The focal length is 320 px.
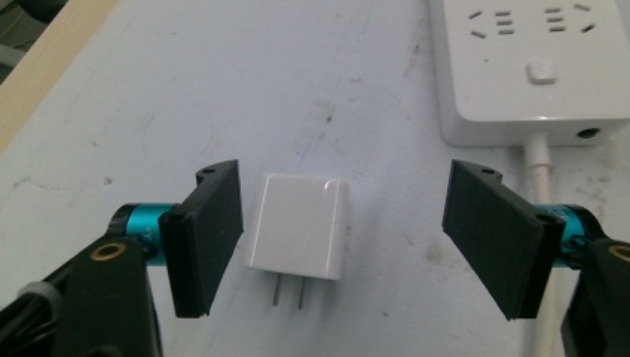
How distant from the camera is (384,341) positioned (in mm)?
160

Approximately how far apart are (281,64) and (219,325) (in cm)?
16.7

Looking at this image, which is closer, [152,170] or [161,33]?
[152,170]

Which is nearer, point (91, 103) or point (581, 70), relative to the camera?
point (581, 70)

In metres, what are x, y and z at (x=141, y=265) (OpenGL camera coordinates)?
(-0.033, -0.016, -0.060)

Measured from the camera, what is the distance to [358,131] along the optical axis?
198 millimetres

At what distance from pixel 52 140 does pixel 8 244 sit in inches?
2.89

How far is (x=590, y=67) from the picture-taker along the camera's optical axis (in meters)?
0.16

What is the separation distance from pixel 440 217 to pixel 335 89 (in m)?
0.10

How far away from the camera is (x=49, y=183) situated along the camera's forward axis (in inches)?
8.51

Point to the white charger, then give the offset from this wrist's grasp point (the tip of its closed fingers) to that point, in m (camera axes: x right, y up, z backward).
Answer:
(299, 225), offset (-0.017, -0.015, -0.042)

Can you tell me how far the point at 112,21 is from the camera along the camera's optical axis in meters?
0.26

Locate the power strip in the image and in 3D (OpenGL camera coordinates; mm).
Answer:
(532, 70), at (109, 54, -161)

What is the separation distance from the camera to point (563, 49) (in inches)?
6.47

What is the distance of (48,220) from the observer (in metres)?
0.21

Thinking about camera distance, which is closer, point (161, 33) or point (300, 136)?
point (300, 136)

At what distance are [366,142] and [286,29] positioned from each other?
10.6 cm

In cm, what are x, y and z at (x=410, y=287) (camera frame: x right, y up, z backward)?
(4.9, -5.6, -16.6)

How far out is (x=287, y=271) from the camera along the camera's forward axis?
0.491 feet
